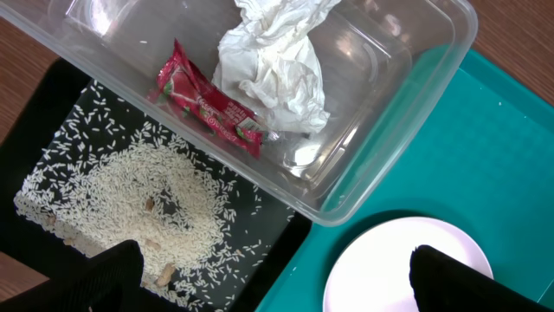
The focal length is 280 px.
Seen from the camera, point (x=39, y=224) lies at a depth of 285 mm.
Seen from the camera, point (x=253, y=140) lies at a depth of 210 mm.
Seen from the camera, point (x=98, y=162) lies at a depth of 283 mm.
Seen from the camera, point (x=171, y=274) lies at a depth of 298 mm.
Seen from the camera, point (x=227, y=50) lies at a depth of 256 mm.
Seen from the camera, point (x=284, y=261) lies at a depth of 293 mm.
